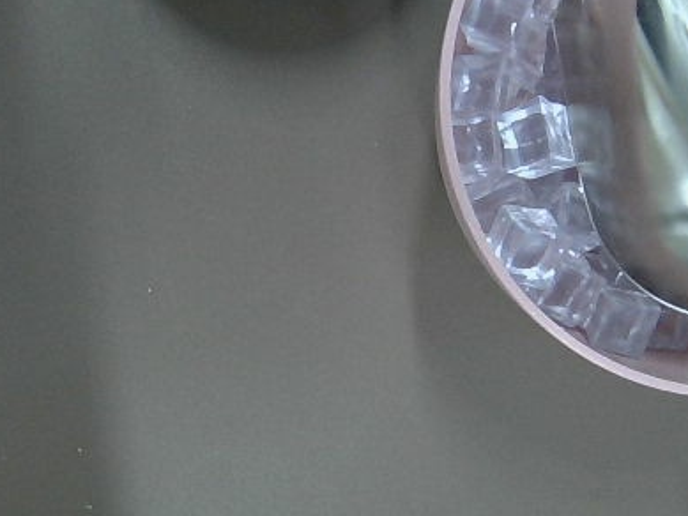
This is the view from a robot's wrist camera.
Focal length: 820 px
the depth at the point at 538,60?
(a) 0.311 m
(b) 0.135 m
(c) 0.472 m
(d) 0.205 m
a
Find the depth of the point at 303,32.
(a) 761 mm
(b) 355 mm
b
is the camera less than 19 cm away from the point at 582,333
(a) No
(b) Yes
a
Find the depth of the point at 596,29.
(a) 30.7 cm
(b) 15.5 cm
a
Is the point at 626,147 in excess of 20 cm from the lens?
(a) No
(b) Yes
b
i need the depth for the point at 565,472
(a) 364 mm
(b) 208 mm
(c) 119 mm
a
